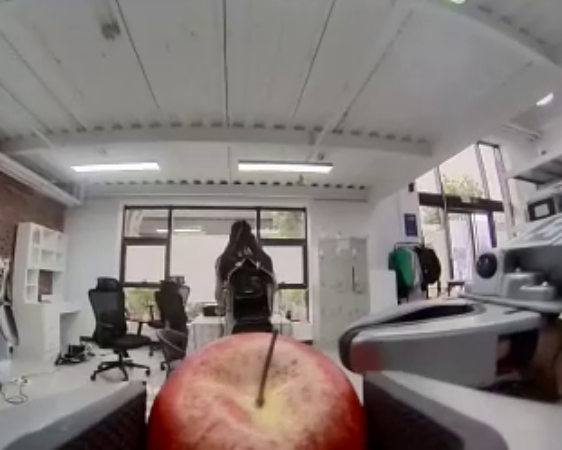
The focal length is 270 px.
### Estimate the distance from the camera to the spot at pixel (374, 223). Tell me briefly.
The camera is 5.09 m from the spot at pixel (374, 223).

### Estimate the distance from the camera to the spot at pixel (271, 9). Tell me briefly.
The camera is 1.55 m from the spot at pixel (271, 9).

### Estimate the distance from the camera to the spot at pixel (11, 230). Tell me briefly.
The camera is 2.58 m from the spot at pixel (11, 230).

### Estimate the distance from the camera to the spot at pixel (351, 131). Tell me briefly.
The camera is 3.11 m from the spot at pixel (351, 131).

